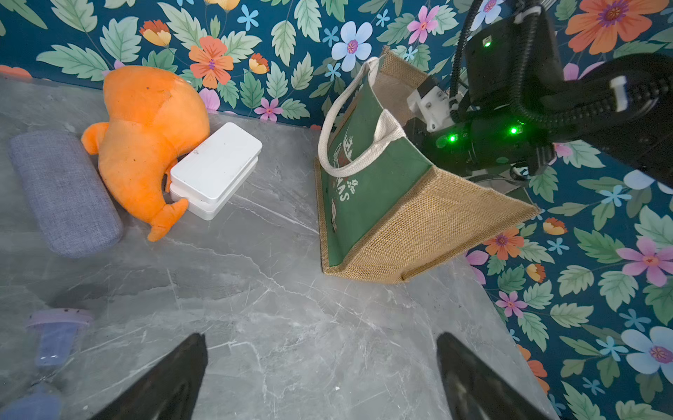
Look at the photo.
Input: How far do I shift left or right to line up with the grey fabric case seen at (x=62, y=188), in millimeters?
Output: Left: 276 millimeters.
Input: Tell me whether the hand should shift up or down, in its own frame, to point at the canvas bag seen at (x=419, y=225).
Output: Down.
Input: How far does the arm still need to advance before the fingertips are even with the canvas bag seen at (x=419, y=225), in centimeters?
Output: 19.2 centimeters.
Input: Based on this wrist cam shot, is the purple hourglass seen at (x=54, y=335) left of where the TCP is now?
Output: Yes.
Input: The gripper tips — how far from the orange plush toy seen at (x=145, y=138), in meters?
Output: 0.322 meters.
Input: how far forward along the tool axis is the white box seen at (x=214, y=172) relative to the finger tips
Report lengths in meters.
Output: 0.249 meters.
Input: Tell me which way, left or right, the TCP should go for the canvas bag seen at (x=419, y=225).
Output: Right.
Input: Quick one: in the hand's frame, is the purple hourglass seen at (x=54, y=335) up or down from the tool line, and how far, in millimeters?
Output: Down: 95 millimeters.
